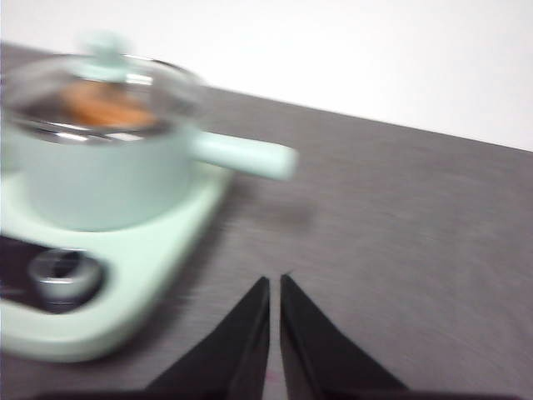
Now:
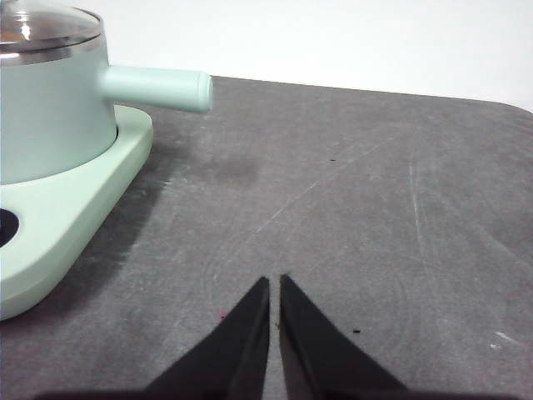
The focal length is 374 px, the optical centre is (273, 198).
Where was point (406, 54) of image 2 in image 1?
[478, 102]
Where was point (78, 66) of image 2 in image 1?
[174, 138]
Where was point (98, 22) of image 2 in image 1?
[193, 90]
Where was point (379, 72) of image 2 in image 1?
[446, 116]
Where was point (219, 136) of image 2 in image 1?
hidden
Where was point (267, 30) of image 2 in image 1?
[339, 65]
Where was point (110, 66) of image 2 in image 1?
[201, 133]
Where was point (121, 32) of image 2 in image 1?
[201, 53]
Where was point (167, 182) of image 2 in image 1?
[230, 223]
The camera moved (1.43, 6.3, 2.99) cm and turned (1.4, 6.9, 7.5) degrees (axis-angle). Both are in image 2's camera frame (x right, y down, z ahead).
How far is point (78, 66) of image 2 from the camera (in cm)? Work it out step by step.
In image 1: (174, 138)
Lens distortion: small
Without the rotation = (174, 138) rotated by (-1.4, -6.9, -7.5) degrees = (118, 162)
Parallax in y = 162 − 66 = 96 px
Pixels from centre = 162 − 198 = -36 px
Depth = (focal length × move down − pixels from centre × move ahead) ÷ parallax = (374 × 6.3 − (-36) × 2.99) ÷ 96 = (2356.2 − (-107.64)) ÷ 96 = 2463.84 ÷ 96 = 25.7 cm
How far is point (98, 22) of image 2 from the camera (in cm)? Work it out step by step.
In image 1: (193, 90)
Lens distortion: small
Without the rotation = (193, 90) rotated by (-1.4, -6.9, -7.5) degrees = (132, 111)
Parallax in y = 111 − 22 = 89 px
Pixels from centre = 111 − 198 = -87 px
Depth = (focal length × move down − pixels from centre × move ahead) ÷ parallax = (374 × 6.3 − (-87) × 2.99) ÷ 89 = (2356.2 − (-260.13)) ÷ 89 = 2616.33 ÷ 89 = 29.4 cm
